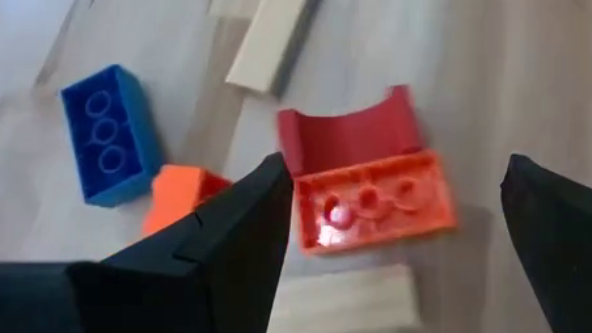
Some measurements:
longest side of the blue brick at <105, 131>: 67 millimetres
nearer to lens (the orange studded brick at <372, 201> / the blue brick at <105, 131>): the orange studded brick
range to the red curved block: 200 millimetres
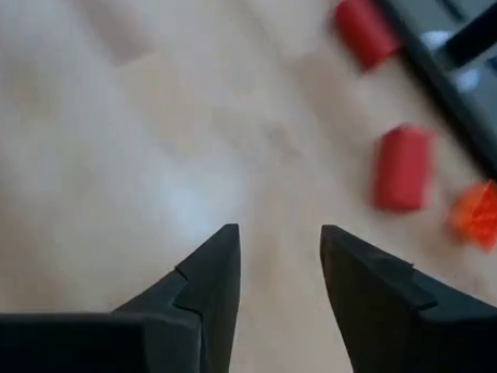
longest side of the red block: 69 millimetres
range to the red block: 270 millimetres
